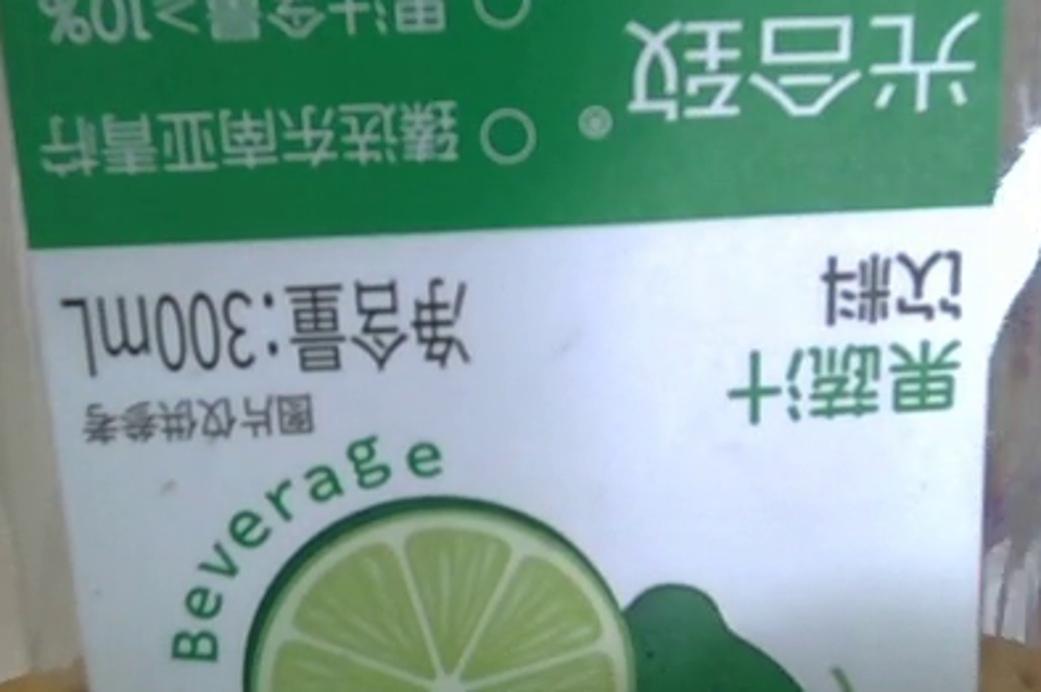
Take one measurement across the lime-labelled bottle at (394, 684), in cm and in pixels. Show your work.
Physical size ≈ 2.1 cm
Edges: (247, 684), (632, 684)
Size in the image = 632 − 247 = 385 px
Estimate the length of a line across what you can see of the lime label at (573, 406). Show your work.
Physical size ≈ 5.0 cm
Edges: (51, 406), (986, 406)
Size in the image = 986 − 51 = 935 px
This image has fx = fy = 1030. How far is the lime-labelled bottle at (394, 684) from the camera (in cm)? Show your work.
Distance = focal length × physical size / size in the image = 1030 × 2.1 / 385 = 5.6 cm
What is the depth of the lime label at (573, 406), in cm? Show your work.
Distance = focal length × physical size / size in the image = 1030 × 5.0 / 935 = 5.5 cm
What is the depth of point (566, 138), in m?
0.052
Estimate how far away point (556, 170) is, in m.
0.052
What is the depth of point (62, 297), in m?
0.053
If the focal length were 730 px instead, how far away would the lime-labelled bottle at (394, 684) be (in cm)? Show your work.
Distance = focal length × physical size / size in the image = 730 × 2.1 / 385 = 4.0 cm
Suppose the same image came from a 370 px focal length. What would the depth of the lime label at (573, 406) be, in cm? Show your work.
Distance = focal length × physical size / size in the image = 370 × 5.0 / 935 = 2.0 cm
